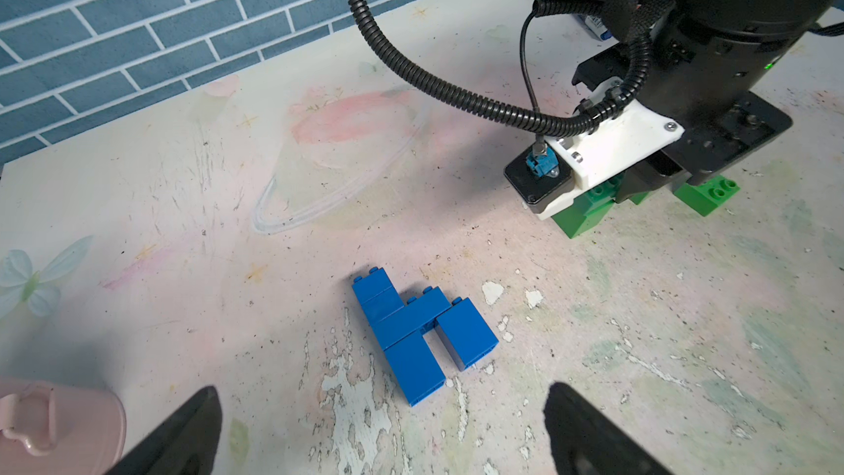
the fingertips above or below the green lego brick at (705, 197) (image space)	below
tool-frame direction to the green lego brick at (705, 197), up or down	down
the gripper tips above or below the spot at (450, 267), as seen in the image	below
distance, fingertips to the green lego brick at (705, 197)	36.4cm
